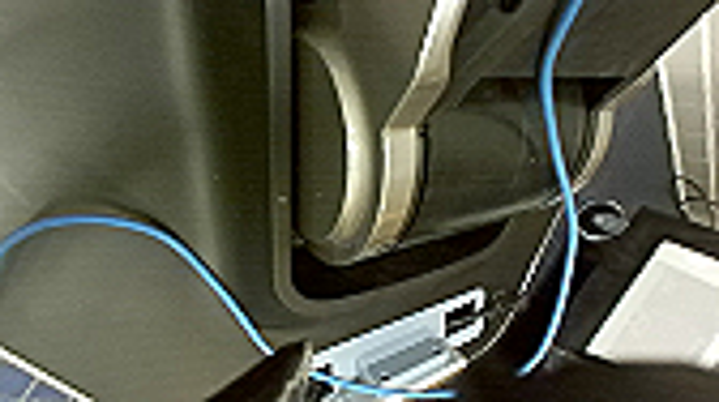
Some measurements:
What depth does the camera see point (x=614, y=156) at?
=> 116.8 cm.
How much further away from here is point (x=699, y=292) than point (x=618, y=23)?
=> 76.4 cm.
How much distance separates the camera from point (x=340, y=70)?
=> 15.4 cm.
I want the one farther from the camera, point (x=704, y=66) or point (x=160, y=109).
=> Point (x=704, y=66).
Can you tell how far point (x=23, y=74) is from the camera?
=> 15.4 cm.
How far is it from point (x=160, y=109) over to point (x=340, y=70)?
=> 9.1 cm.
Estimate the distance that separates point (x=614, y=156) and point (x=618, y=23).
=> 123.7 cm.
